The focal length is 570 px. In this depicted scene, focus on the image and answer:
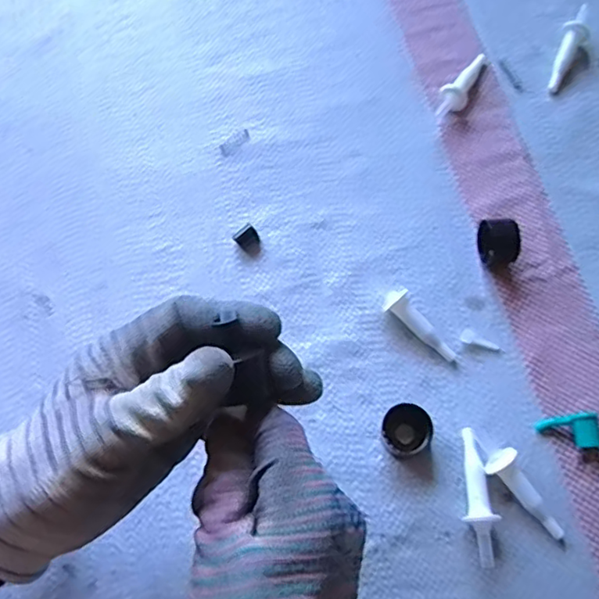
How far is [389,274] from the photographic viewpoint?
0.402 m

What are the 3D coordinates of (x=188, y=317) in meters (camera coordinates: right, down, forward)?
(-0.050, 0.008, 0.261)

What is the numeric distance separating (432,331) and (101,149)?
289mm

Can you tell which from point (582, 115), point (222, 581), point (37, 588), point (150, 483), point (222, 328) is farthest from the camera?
point (582, 115)

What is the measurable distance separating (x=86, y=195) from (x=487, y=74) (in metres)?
0.326

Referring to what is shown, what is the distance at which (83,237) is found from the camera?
0.424 m

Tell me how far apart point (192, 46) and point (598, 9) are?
0.334 metres

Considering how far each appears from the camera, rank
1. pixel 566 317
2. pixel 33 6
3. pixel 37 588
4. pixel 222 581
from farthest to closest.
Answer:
1. pixel 33 6
2. pixel 566 317
3. pixel 37 588
4. pixel 222 581

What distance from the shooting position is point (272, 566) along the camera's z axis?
0.217 metres

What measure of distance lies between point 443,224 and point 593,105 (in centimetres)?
15.7

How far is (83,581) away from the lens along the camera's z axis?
346 millimetres

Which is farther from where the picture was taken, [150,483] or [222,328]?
[150,483]

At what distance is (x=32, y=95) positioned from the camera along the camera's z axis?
1.531ft

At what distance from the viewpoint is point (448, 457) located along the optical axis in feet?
1.172

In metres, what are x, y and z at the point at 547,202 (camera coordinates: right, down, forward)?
(0.180, -0.070, 0.413)

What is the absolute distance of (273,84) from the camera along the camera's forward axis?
0.462m

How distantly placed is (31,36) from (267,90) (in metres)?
0.212

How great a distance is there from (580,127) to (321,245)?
0.720 feet

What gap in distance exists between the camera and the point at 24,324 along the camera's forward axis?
40.3cm

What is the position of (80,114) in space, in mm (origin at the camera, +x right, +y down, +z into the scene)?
(-177, -149, 460)

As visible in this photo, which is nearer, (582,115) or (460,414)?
(460,414)

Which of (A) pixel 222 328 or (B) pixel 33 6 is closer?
(A) pixel 222 328

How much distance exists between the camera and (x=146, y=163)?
444mm
